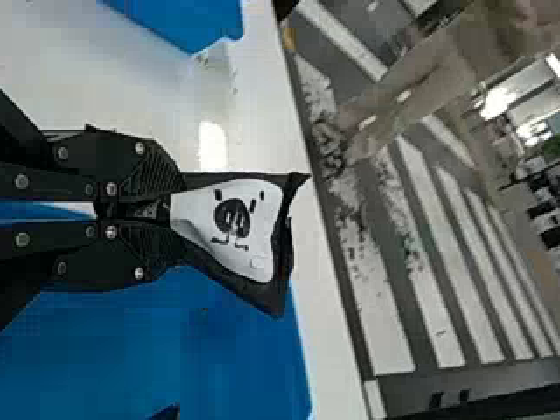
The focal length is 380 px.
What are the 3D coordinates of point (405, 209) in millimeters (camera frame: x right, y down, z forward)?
(1001, -7, 2977)

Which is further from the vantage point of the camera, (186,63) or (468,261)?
(468,261)

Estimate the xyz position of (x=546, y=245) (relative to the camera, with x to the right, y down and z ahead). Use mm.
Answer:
(4084, 551, 5523)

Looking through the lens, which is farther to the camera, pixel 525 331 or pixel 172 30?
pixel 525 331

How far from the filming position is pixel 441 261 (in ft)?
9.898

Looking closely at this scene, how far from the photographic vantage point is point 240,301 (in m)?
0.327

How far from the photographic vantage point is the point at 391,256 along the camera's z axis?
2.413 meters

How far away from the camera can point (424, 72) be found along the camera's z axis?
2.098 m

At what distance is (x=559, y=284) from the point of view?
205.76 inches

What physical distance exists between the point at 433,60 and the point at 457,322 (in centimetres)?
181.4

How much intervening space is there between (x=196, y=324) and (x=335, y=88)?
10.139 ft

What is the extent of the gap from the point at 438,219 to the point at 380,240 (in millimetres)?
1330

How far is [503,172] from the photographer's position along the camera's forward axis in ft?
19.404

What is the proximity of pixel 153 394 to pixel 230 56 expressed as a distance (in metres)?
0.484

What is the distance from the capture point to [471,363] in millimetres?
2502

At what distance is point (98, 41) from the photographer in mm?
408

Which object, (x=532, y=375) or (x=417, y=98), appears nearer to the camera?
(x=417, y=98)
